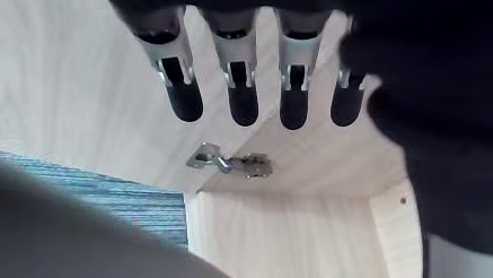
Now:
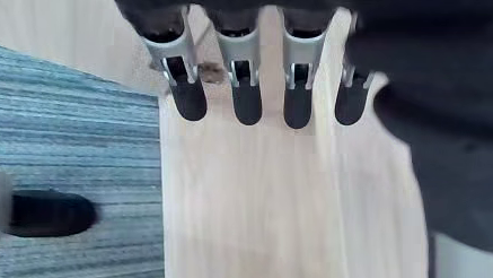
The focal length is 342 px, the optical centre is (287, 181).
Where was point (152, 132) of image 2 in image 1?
[179, 236]
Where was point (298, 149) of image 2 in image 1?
[345, 241]
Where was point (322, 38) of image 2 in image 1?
moved
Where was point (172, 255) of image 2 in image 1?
out of view
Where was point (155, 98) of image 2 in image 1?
[180, 196]
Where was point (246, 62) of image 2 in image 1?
on the gripper
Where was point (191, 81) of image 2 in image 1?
on the gripper
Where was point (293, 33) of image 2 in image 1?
on the gripper
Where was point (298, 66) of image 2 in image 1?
on the gripper
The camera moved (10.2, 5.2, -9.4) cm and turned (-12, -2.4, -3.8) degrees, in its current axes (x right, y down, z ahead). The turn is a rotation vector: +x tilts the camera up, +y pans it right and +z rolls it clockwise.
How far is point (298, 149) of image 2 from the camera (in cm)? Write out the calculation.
Match in image 1: (345, 241)
Lens distortion: small
With the camera's turn undone = (345, 241) rotated by (12, 2.4, 3.8) degrees = (357, 173)
Shift in x = 357 - 298 = 59 px
Pixels from centre = 357 - 287 = 70 px
Depth = (focal length * move right - pixels from centre * move ahead) / shift = (342 * 10.2 - 70 * (-9.4)) / 59 = (3488.4 - (-658)) / 59 = 4146.4 / 59 = 70.3 cm
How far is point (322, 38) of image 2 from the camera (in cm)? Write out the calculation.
Match in image 1: it moved, so can't triangulate
Depth by eye ≈ 14.1 cm
